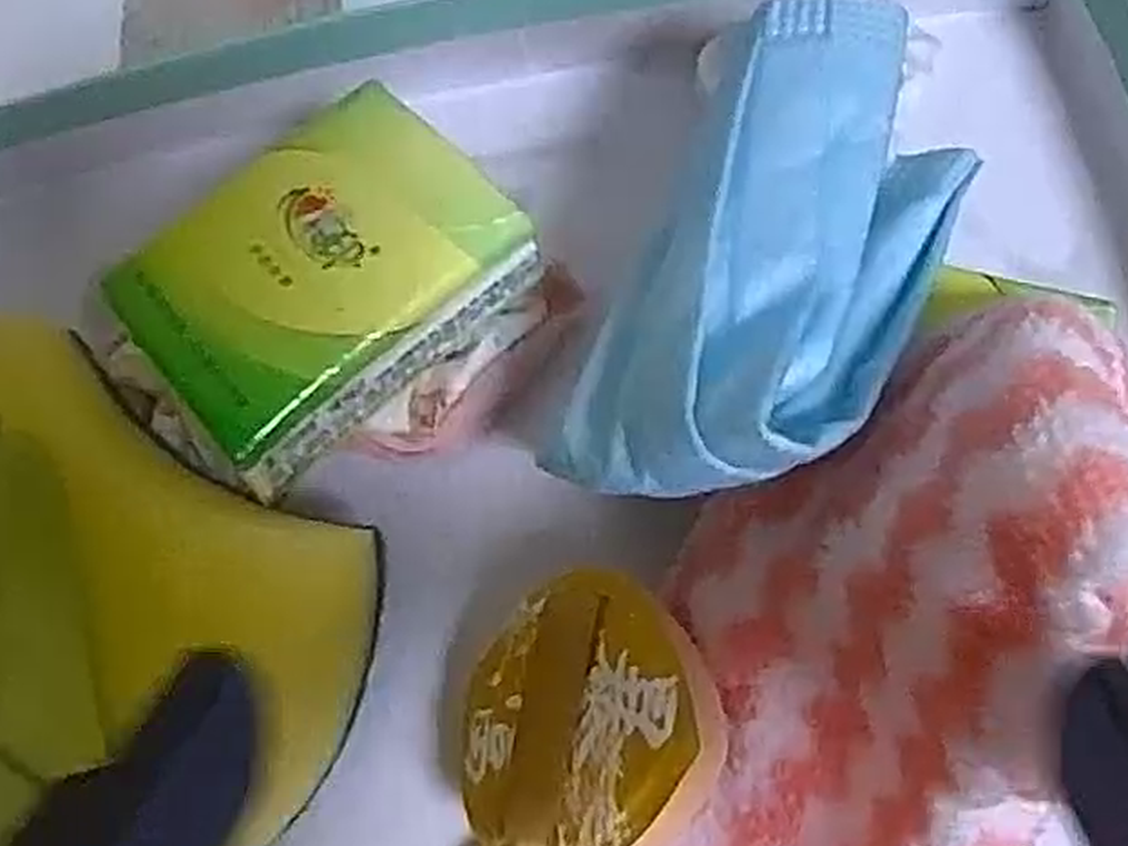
Toward the orange-and-white fluffy towel at (882, 609), the blue cloth at (752, 339) must move in the image in this vertical direction: down.
To be in the horizontal centre of the wrist-camera image, the blue cloth at (752, 339) would need to be nudged to the left.
